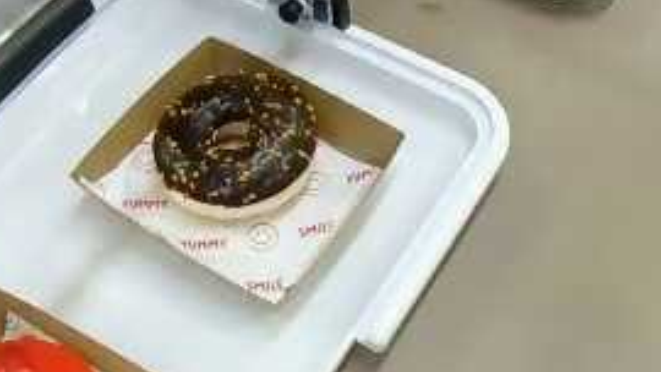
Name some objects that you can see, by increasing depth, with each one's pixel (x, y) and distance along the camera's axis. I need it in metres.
chocolate donut with sprinkles: [233, 145]; 0.488 m
brown cardboard tray: [353, 133]; 0.512 m

